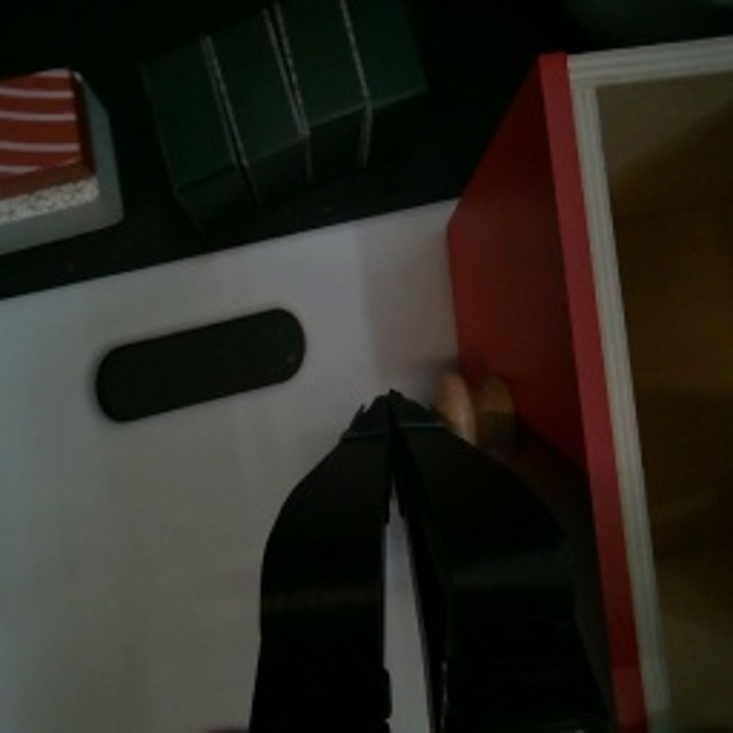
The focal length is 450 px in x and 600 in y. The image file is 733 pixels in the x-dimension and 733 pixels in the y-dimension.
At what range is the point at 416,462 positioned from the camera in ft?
0.328

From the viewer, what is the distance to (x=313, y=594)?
0.071 metres

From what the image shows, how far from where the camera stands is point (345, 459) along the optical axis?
0.101m

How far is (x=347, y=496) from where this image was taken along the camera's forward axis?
0.087 m

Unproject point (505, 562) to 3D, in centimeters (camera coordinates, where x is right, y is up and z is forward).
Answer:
(2.2, -2.4, 7.1)

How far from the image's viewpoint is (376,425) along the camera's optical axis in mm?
117

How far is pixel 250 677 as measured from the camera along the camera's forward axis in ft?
0.633

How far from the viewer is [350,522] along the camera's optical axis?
80 millimetres

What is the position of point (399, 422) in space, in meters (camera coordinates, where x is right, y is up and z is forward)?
(0.009, -0.011, 0.118)

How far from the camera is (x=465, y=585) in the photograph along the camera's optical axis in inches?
2.80

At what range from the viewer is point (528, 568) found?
0.071m
